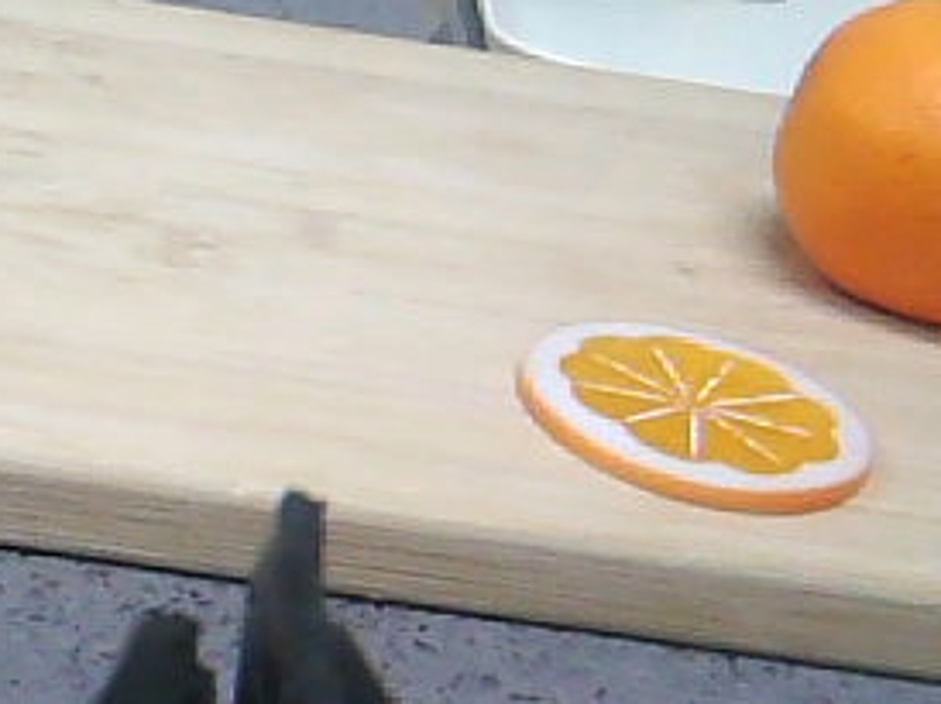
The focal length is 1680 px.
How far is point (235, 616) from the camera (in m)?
0.25
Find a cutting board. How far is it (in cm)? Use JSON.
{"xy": [15, 262], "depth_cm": 30.7}
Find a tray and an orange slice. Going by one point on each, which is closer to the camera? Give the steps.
Tray: at (740, 18), depth ~ 59.1 cm
Orange slice: at (702, 417), depth ~ 28.1 cm
Compare the depths: 28.1 < 59.1
Answer: orange slice
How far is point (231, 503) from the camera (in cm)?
25.0
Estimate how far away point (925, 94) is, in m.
0.32
